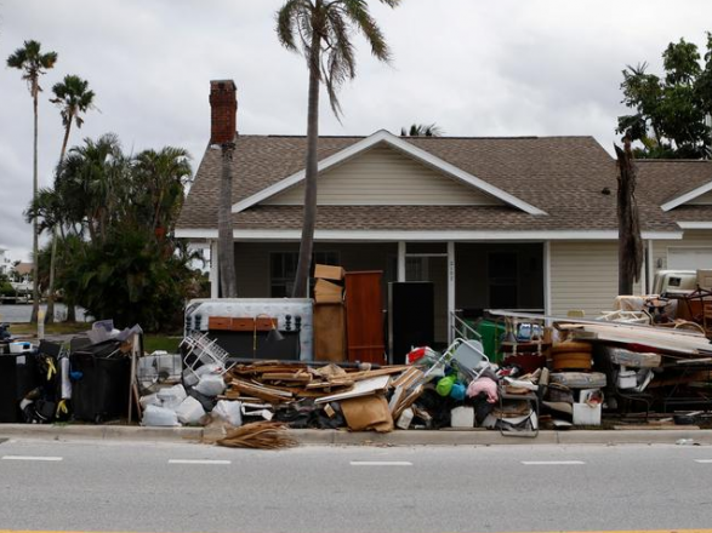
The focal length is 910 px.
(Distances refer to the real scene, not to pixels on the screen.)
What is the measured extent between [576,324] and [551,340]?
42cm

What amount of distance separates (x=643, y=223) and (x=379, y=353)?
27.3ft

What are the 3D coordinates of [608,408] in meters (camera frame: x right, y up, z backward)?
(3.27, -1.85, -11.89)

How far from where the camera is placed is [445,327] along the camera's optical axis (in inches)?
851

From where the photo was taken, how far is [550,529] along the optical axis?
632cm

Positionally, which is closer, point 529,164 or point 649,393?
point 649,393

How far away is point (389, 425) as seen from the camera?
418 inches

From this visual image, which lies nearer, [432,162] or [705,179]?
[432,162]

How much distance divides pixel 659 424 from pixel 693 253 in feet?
38.8

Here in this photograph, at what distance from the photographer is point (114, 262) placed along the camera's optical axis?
2763 cm

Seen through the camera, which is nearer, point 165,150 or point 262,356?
point 262,356

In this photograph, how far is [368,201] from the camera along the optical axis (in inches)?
797

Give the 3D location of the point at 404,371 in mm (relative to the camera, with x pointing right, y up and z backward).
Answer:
(624, -1354, -11751)

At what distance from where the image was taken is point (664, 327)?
12.7m

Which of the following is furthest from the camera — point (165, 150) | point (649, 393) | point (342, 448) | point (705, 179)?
point (165, 150)

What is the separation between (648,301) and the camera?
49.5ft

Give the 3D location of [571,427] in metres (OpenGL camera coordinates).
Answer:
(2.62, -1.96, -11.14)

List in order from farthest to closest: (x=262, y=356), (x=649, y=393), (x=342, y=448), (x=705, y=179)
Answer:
1. (x=705, y=179)
2. (x=262, y=356)
3. (x=649, y=393)
4. (x=342, y=448)

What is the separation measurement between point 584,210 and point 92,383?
12568 mm

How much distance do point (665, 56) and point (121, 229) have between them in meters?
20.6

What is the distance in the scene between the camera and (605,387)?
11.9 metres

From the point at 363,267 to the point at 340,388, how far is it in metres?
10.8

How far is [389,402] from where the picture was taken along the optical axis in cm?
1107
